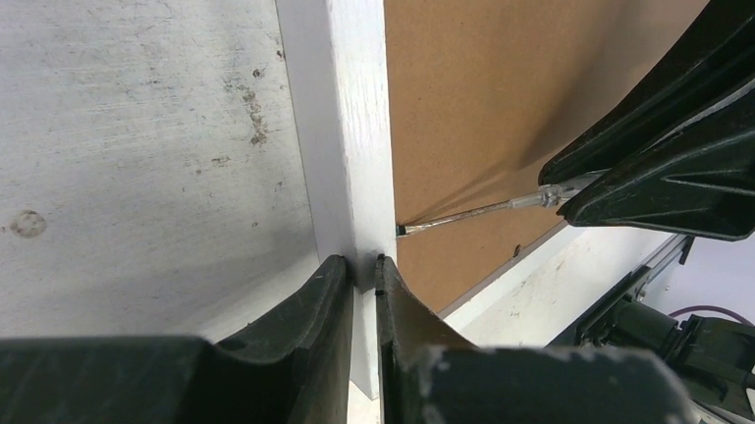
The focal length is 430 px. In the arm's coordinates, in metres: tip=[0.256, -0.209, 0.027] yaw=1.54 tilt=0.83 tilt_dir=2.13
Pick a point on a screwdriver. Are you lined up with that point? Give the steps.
Screwdriver: pixel (554, 194)
Where the gripper would land if lowered straight down: (327, 241)
Offset right in the picture ≈ 0.093 m
Offset up in the picture ≈ 0.007 m
Picture right, in the arm's axes = (cos(yaw), sin(yaw)) = (cos(1.54), sin(1.54)) = (0.031, 1.000)
Picture up, in the arm's axes = (-sin(yaw), cos(yaw)) = (-1.000, 0.031)
Move = offset right × picture right + offset up × picture up = 0.093 × (0.031, 1.000) + 0.007 × (-1.000, 0.031) = (-0.004, 0.093) m
New position = tip + move = (0.256, -0.209) + (-0.004, 0.093) = (0.252, -0.116) m
Distance to move = √((-0.004)² + 0.093²) = 0.093 m
Lined up (within 0.02 m)? 0.093 ≥ 0.02, so no
